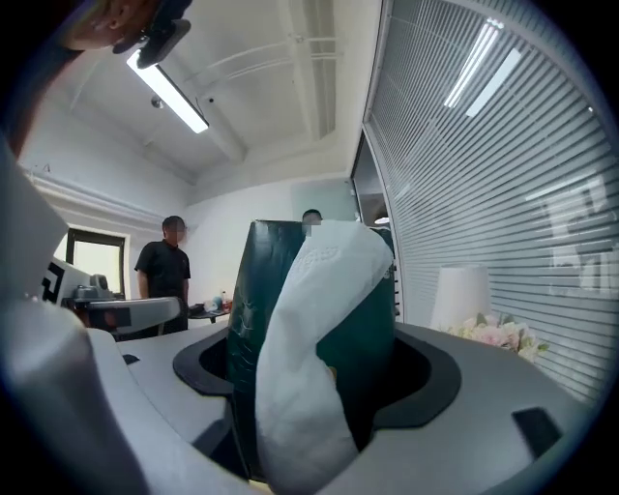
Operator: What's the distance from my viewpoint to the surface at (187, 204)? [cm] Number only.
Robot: 233
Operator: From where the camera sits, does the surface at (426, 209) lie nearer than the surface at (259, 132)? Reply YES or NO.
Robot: YES
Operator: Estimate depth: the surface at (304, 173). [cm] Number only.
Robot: 220
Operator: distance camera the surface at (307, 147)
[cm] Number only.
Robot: 225
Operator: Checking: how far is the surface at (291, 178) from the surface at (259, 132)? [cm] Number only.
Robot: 102
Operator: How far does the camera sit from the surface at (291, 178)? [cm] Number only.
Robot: 219
